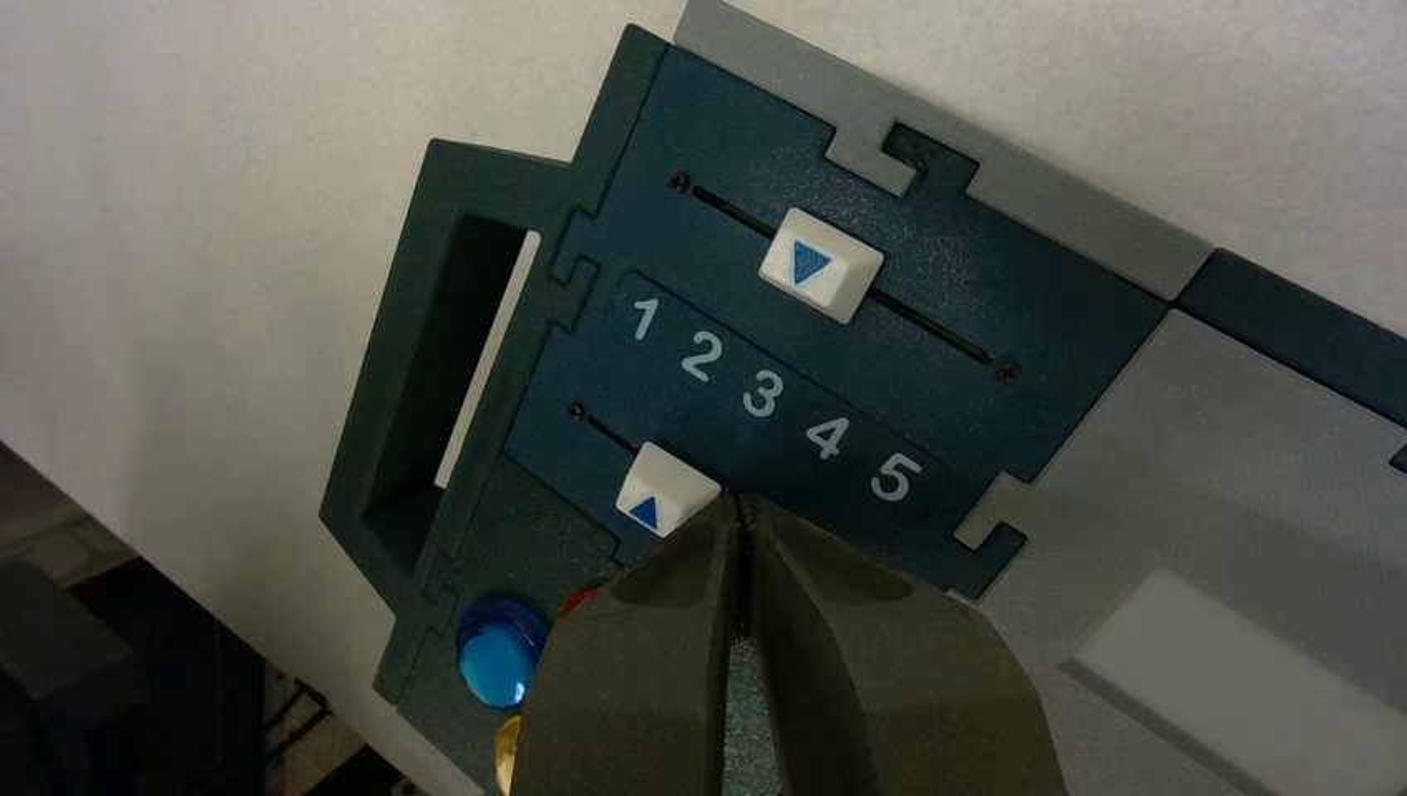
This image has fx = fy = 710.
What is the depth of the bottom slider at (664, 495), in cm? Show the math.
True size ≈ 1.6 cm
Edges: (644, 528), (684, 463)
Size in the image = √((684 − 644)² + (528 − 463)²) = 76 px
Depth = focal length × true size / size in the image = 710 × 1.6 / 76 = 14.9 cm
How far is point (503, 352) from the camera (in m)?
0.167
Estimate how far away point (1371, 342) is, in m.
0.104
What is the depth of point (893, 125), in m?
0.123
